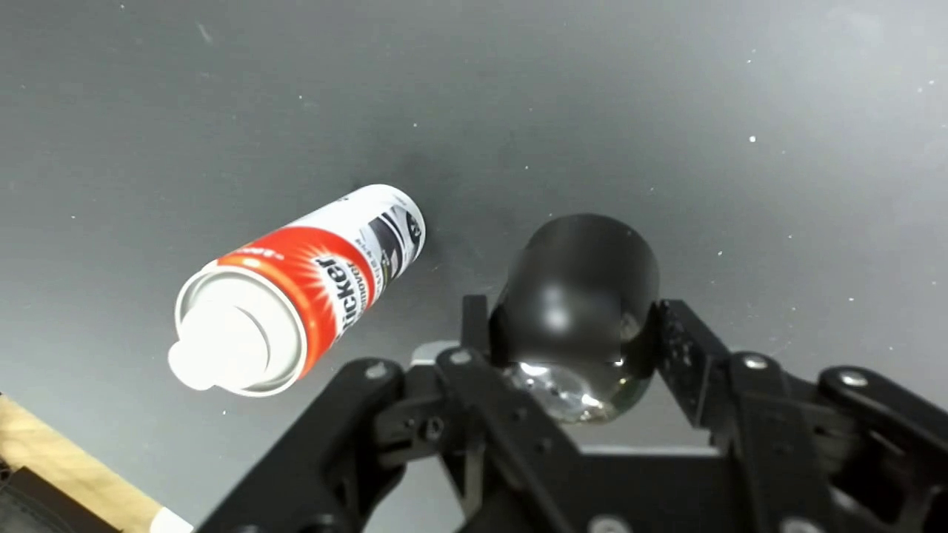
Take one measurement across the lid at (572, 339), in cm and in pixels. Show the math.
Actual span ≈ 6.8 cm
Edges: (568, 423), (579, 213)
Span in pixels = √((579 − 568)² + (423 − 213)²) = 210 px
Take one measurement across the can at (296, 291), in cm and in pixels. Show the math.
Actual span ≈ 5.1 cm
Edges: (268, 234), (326, 351)
Span in pixels = √((326 − 268)² + (351 − 234)²) = 131 px
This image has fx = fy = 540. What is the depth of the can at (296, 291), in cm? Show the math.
Distance = focal length × actual span / span in pixels = 540 × 5.1 / 131 = 21.0 cm
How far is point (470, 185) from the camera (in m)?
0.307
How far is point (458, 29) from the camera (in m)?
0.280
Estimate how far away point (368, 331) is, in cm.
35.5
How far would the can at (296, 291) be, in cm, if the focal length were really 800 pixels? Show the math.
Distance = focal length × actual span / span in pixels = 800 × 5.1 / 131 = 31.1 cm
